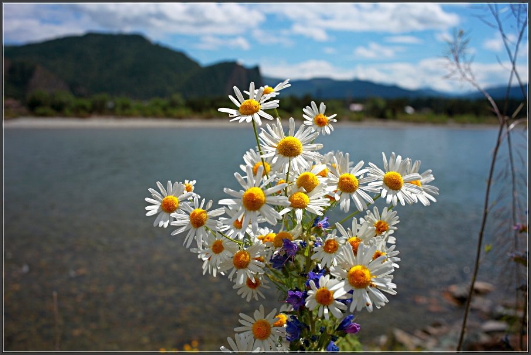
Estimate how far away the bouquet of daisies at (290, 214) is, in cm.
27.3
